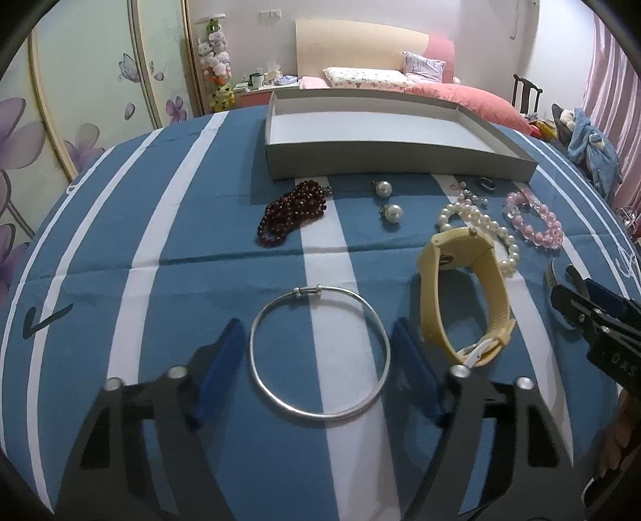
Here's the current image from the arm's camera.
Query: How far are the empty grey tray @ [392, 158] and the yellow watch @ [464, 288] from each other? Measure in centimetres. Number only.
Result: 12.2
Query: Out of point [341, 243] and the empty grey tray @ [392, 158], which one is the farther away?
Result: empty grey tray @ [392, 158]
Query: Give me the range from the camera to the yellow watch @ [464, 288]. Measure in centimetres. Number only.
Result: 13.3
